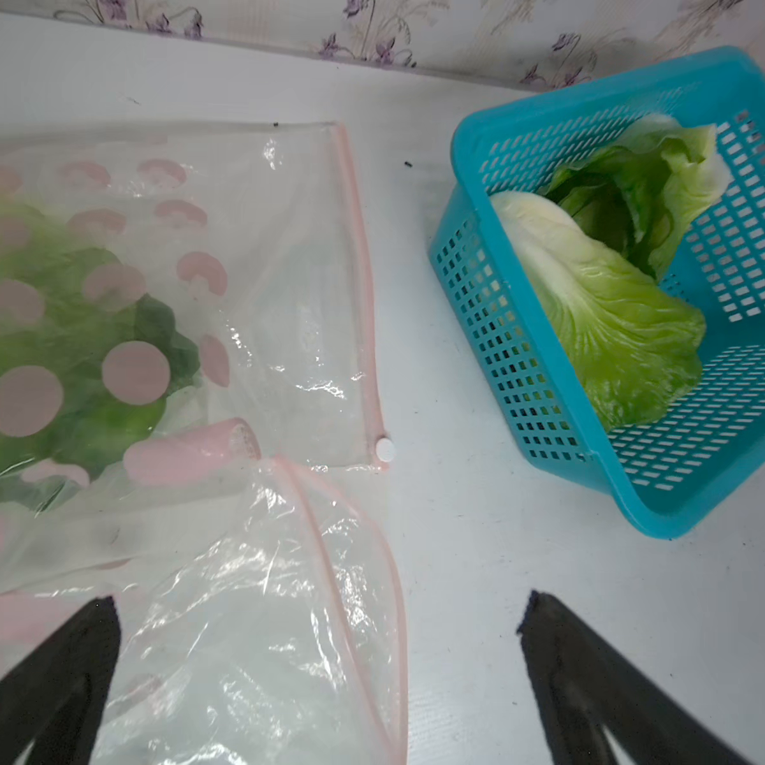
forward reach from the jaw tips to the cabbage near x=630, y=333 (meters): 0.205
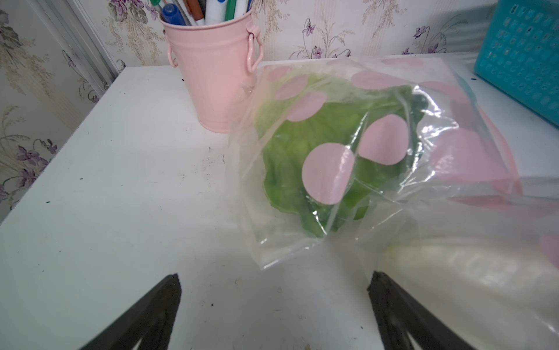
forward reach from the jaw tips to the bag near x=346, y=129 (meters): 0.031
